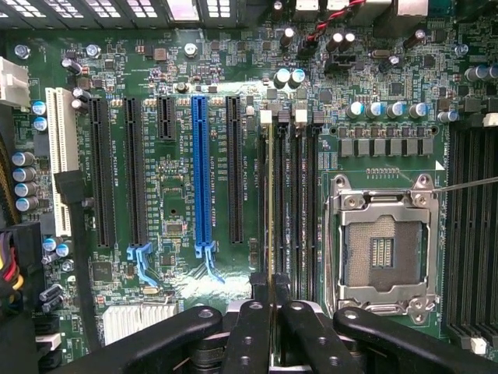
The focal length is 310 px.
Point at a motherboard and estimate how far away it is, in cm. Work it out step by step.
Pixel: (241, 152)
Opposite edges: (18, 197), (448, 169)
Apparent span = sqrt((448 - 18)**2 + (197 - 169)**2) = 431 px
Real span ~ 27.4 cm
Distance = focal length * real span / apparent span = 310 * 27.4 / 431 = 19.7 cm
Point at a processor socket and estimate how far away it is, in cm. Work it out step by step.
Pixel: (381, 259)
Opposite edges: (325, 248), (436, 249)
Apparent span = sqrt((436 - 325)**2 + (249 - 248)**2) = 111 px
Real span ~ 7.5 cm
Distance = focal length * real span / apparent span = 310 * 7.5 / 111 = 20.9 cm
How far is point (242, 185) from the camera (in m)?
0.194
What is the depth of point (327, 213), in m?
0.198
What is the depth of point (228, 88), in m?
0.190
